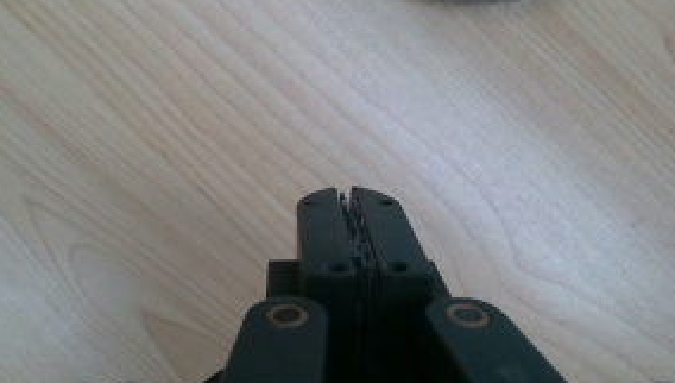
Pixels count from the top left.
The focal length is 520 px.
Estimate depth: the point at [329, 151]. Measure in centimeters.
21.9 cm.
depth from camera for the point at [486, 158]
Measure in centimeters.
21.8 cm.
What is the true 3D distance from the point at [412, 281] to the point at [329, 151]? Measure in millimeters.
142 mm.
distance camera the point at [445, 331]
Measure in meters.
0.069 m.
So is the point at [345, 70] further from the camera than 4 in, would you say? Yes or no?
Yes.
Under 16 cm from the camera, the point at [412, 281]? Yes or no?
Yes.
